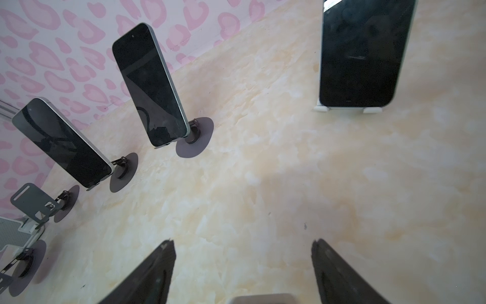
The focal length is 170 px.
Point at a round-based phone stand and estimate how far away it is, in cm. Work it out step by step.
Location: (189, 147)
Edge pixels: (183, 157), (208, 117)
Size in the image = √((208 - 183)² + (157 - 117)²) = 47 px
True size ≈ 8.4 cm
Depth = focal length · true size / size in the image = 170 · 8.4 / 47 = 30.4 cm
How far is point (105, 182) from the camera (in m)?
0.39
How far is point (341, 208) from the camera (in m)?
0.16
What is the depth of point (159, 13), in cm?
42.0
